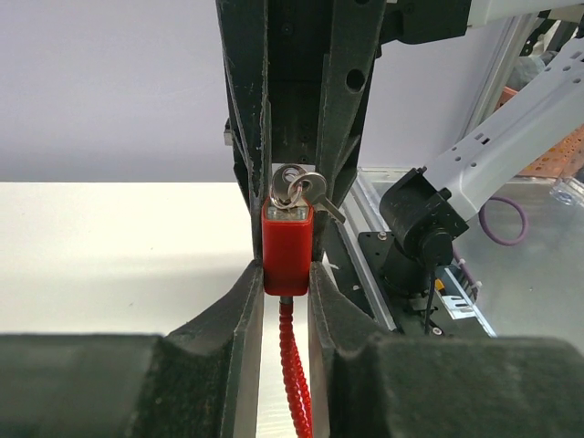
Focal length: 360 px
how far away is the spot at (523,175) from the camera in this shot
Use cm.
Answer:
76.2 cm.
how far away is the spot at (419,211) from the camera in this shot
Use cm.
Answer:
36.8 cm.
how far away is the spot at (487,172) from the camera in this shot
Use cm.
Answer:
34.9 cm.
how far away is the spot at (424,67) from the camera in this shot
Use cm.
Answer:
63.2 cm.
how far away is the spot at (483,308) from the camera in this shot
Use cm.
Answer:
45.7 cm.
